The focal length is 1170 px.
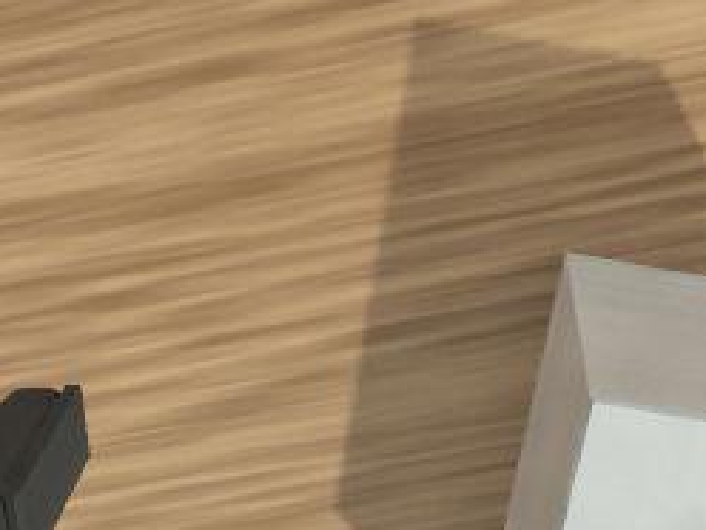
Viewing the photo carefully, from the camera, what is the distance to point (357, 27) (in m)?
0.160

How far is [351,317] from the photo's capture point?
17.7cm

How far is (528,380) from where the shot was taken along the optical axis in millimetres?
177

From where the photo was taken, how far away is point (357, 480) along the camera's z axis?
187 mm

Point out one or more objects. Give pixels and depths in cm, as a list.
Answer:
- block (667,482): 13.2 cm

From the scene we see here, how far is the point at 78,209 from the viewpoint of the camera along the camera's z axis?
17.5 centimetres

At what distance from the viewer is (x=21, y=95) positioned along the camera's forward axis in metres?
0.169

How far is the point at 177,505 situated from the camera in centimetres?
19.2
